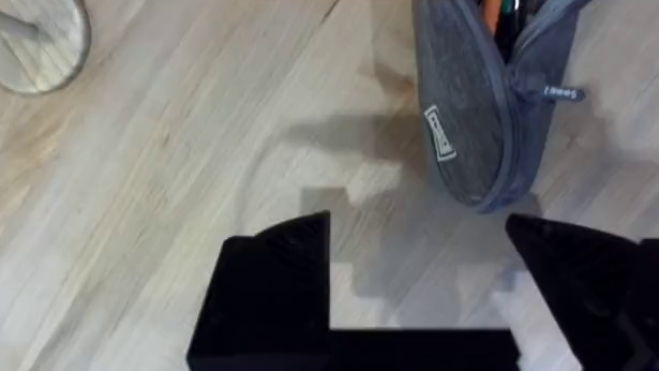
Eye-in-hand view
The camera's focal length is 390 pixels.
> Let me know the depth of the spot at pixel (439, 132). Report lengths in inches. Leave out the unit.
10.7
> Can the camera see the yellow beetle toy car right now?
no
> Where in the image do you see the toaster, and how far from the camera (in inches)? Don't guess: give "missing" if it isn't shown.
missing
